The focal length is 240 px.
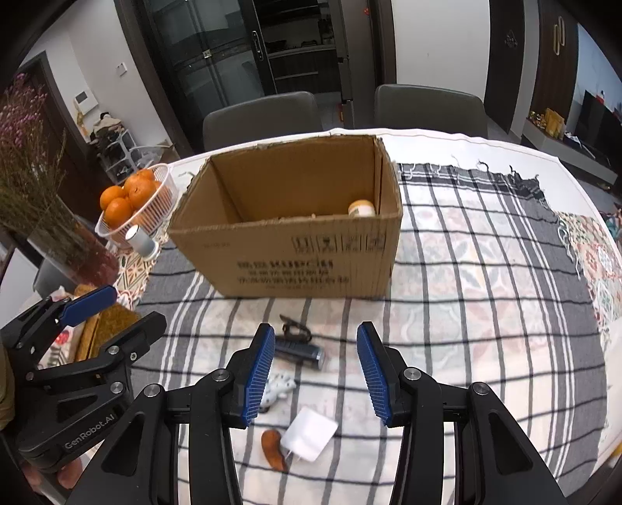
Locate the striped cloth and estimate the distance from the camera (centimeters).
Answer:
[466, 310], 26.7 centimeters

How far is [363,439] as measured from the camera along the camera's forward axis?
0.210 metres

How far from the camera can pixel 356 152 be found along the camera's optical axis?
274 millimetres

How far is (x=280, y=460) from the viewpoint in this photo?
7.82 inches

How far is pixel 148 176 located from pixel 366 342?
0.675m

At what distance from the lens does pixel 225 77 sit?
3.549 feet

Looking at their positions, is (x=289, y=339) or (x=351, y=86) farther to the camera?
(x=351, y=86)

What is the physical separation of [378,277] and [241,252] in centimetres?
14.4

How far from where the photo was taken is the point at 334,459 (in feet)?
0.660

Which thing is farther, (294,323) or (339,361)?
(294,323)

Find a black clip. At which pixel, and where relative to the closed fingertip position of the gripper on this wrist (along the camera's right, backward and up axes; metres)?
(295, 330), offset (-0.026, -0.165, -0.043)

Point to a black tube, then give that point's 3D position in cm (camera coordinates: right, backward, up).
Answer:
(299,354), at (-1.7, -25.1, -9.5)

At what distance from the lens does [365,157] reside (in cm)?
27.8

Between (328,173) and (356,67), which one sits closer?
(328,173)

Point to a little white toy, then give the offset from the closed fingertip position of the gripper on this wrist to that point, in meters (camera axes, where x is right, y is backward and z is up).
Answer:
[280, 386], offset (-0.039, -0.112, -0.096)

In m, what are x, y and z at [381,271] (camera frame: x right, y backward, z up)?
(0.068, -0.238, -0.004)

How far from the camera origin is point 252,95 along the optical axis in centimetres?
122.1

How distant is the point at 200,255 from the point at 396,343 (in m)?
0.245

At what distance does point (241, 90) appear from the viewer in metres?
1.181

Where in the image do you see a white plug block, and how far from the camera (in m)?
(308,432), 0.206 m

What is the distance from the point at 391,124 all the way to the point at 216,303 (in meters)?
0.631

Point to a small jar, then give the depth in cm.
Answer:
(361,208), 32.0 cm

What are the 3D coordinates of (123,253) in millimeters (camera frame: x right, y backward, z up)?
(-467, -450, 34)
